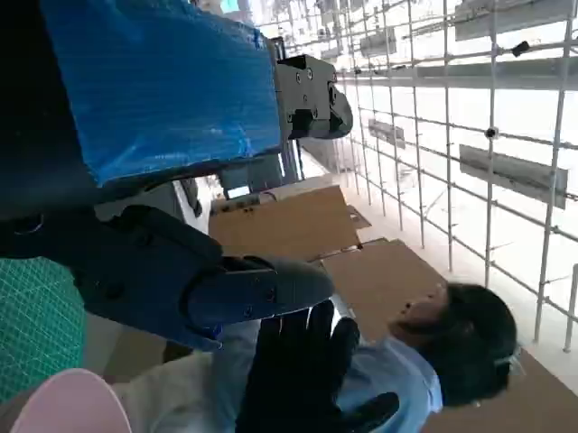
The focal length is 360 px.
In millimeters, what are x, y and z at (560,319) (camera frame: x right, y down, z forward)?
(2098, 778, 2699)

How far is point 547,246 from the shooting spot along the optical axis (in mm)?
2747

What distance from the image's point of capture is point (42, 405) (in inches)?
10.35

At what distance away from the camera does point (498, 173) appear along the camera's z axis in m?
3.060

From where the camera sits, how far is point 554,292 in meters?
2.795

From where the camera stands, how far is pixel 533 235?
2884 millimetres

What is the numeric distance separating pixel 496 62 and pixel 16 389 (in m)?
3.391

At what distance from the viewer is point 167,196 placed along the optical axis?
3.477 ft

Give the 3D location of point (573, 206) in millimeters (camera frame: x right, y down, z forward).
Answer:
(2050, -92, 2512)

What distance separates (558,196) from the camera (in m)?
2.597

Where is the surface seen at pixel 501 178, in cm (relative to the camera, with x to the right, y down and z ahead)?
(184.9, -35.3, 303.8)

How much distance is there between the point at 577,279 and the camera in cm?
253.7

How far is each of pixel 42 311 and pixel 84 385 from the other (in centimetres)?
18.3

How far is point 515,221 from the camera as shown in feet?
9.932
